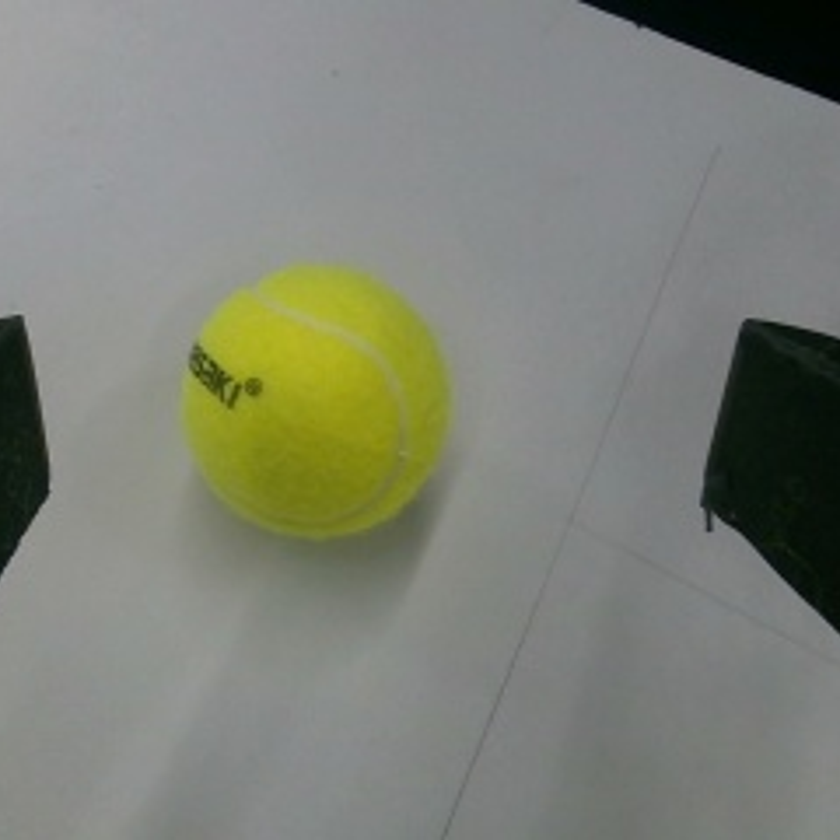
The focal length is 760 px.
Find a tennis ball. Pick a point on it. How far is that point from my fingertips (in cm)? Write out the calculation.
Where the fingertips would meet: pixel (361, 387), depth: about 10.8 cm
Tennis ball: pixel (316, 397), depth: about 16.0 cm
Ahead = object depth - fingertip depth = 16.0 - 10.8 = 5.2 cm
Right of the fingertips: about -0.7 cm
Down from the fingertips: about 0.0 cm
Distance = sqrt(ahead^2 + right^2 + down^2) = sqrt(5.2^2 + (-0.7)^2 + 0.0^2) = 5.2 cm
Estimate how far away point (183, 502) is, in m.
0.21
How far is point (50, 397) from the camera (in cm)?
22.1
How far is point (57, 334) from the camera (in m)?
0.23
